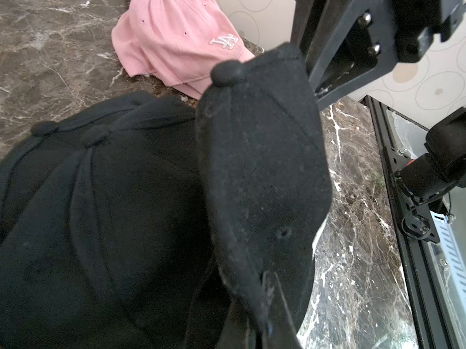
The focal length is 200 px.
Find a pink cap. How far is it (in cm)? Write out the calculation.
Pixel: (175, 35)
Edge pixels: (127, 72), (217, 4)
Apparent size = sqrt((217 - 127)^2 + (72 - 4)^2) = 113 px
Actual size: about 17.4 cm
Depth = focal length * actual size / apparent size = 200 * 17.4 / 113 = 30.8 cm
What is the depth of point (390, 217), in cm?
34.5
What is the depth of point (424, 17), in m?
0.119
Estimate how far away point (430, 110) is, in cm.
59.7
